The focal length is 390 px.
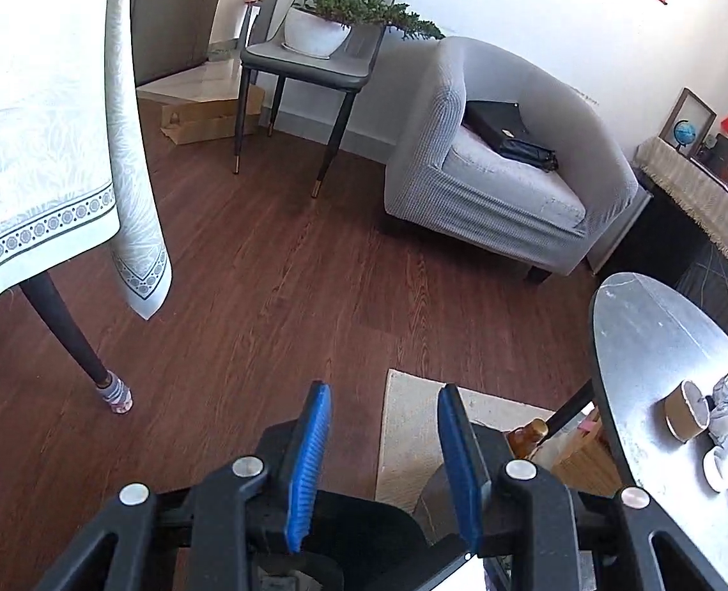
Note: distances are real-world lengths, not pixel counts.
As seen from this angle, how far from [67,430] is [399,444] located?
641mm

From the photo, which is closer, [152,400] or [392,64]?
[152,400]

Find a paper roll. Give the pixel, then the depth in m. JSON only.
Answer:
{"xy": [682, 411], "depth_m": 0.218}

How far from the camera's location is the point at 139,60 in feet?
5.21

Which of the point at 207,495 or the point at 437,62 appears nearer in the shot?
the point at 207,495

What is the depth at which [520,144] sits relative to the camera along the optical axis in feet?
3.64

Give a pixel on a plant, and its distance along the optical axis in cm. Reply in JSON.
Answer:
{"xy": [342, 5], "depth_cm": 90.9}

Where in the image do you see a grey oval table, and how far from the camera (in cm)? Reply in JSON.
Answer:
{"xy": [663, 337], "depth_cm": 32.1}

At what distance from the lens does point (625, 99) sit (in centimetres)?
126.3

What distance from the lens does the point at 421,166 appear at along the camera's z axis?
1007 millimetres

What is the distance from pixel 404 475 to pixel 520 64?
1425mm

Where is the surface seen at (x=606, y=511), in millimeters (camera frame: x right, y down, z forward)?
(52, 47, 64)

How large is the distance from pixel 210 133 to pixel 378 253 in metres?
0.85

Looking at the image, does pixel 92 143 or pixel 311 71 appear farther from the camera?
pixel 311 71

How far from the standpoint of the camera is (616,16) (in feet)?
3.41

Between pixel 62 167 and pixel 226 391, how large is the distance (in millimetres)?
559

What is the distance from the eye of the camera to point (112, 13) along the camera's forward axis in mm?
203

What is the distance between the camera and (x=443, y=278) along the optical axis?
1.18m

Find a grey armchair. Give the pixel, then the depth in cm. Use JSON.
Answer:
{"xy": [509, 159], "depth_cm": 111.1}

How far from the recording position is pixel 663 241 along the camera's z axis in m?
1.36

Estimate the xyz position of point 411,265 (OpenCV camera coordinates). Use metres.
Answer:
(0.142, -0.091, 1.177)
